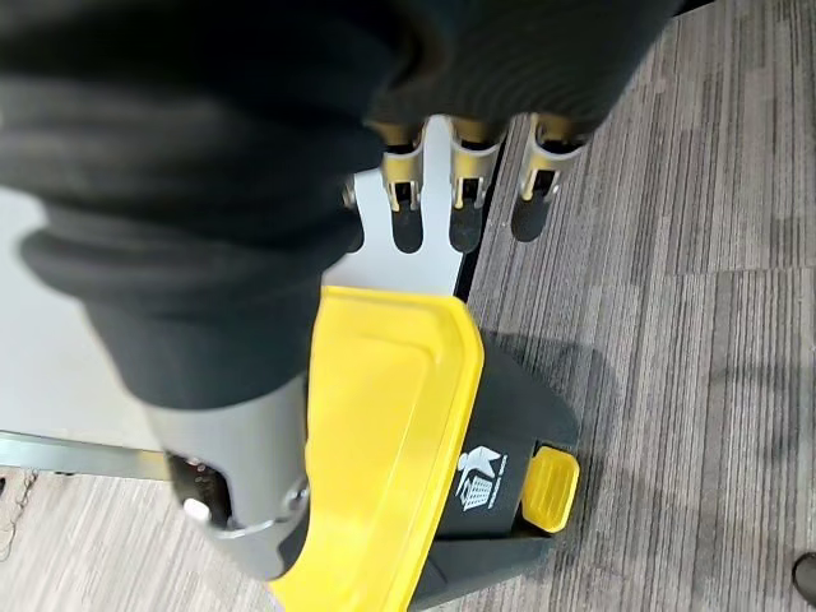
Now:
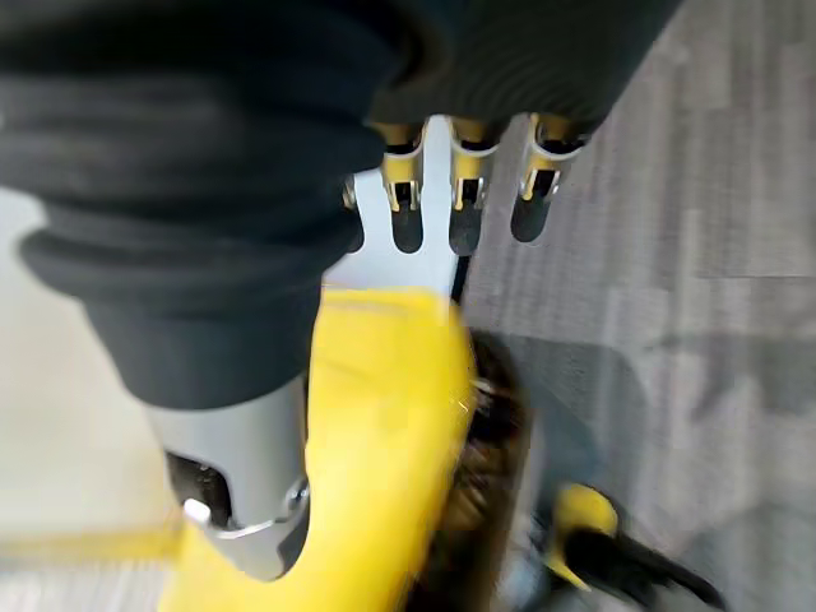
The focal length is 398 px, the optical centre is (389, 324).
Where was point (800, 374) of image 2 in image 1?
[750, 355]
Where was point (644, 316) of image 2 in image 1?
[620, 309]
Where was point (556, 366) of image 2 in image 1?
[544, 354]
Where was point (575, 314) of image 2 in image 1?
[562, 309]
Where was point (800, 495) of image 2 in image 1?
[748, 459]
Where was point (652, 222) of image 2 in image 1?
[629, 228]
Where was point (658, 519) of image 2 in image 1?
[626, 483]
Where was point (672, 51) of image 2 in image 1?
[653, 81]
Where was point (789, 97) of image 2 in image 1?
[750, 118]
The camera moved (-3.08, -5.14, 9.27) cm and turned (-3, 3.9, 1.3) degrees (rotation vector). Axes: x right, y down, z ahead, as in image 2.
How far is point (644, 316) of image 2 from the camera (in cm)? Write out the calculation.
In image 1: (620, 309)
Lens distortion: small
Corrected for the turn = (620, 309) rotated by (3, -3.9, -1.3) degrees = (585, 284)
Parallax in x = 585 - 644 = -59 px
Pixels from centre = 585 - 389 = 196 px
Depth = (focal length * move right - pixels from centre * move ahead) / parallax = (398 * (-3.08) - 196 * 9.27) / (-59) = (-1225.84 - 1816.92) / (-59) = -3042.76 / (-59) = 51.6 cm
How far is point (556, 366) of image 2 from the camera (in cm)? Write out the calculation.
In image 1: (544, 354)
Lens distortion: small
Corrected for the turn = (544, 354) rotated by (3, -3.9, -1.3) degrees = (514, 330)
Parallax in x = 514 - 556 = -42 px
Pixels from centre = 514 - 389 = 125 px
Depth = (focal length * move right - pixels from centre * move ahead) / parallax = (398 * (-3.08) - 125 * 9.27) / (-42) = (-1225.84 - 1158.75) / (-42) = -2384.59 / (-42) = 56.8 cm
